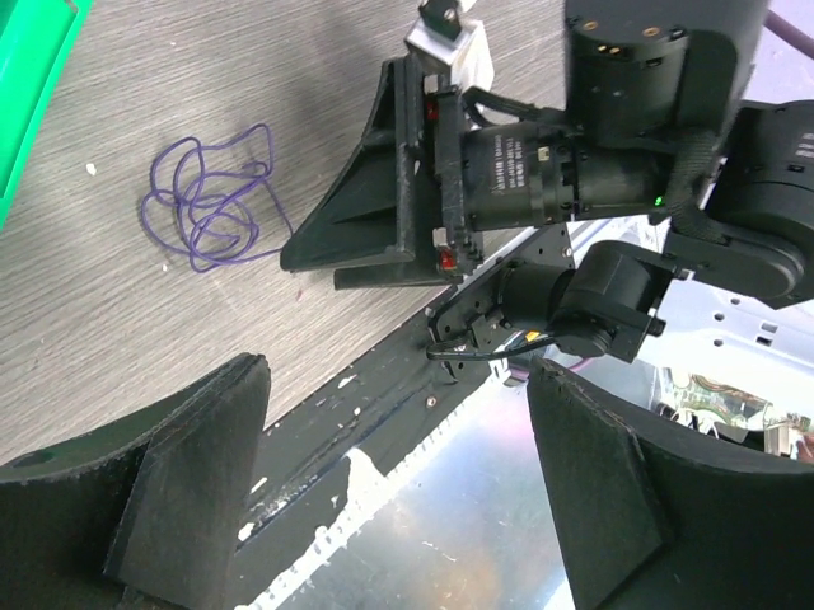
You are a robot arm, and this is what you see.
Input: Is the gripper currently to the right of the green divided tray @ (x=38, y=28), so that it must move left? (yes/no)
Output: Yes.
Input: What forward distance along the gripper's pointing direction separates the fingertips from the green divided tray @ (x=38, y=28)? I need it in m. A rough figure will do. Leave out the unit.
Output: 0.14
